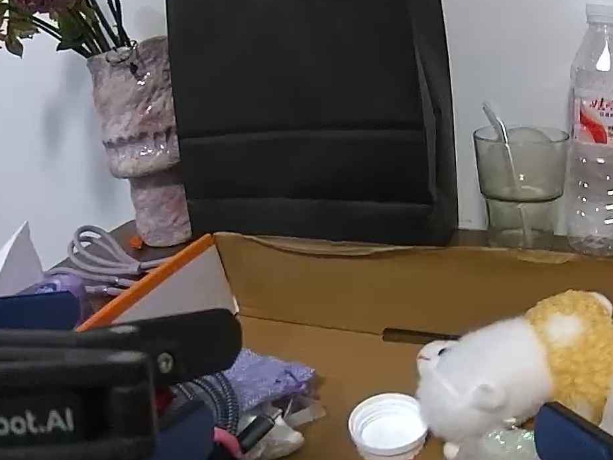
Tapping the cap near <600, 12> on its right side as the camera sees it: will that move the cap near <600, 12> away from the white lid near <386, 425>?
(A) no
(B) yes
A

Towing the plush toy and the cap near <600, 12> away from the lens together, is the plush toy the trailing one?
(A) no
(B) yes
B

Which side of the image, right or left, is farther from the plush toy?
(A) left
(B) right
A

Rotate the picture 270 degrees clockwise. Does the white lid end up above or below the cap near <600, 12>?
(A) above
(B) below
B

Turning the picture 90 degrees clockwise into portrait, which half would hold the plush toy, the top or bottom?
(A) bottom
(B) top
A

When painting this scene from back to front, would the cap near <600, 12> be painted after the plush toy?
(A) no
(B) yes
A

